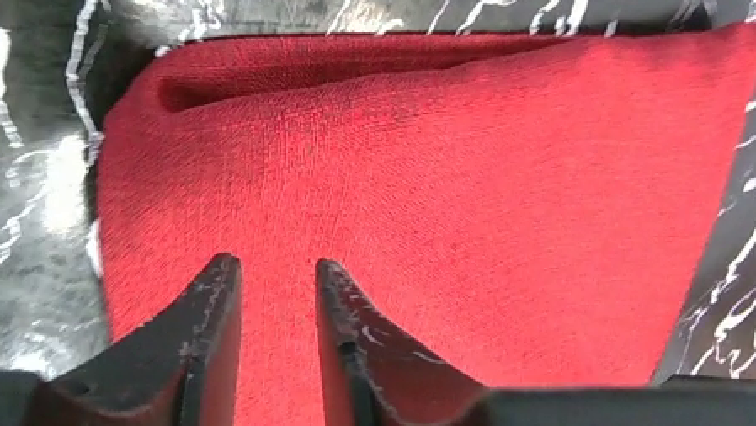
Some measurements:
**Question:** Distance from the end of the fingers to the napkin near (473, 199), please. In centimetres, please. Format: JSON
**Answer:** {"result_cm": 10}

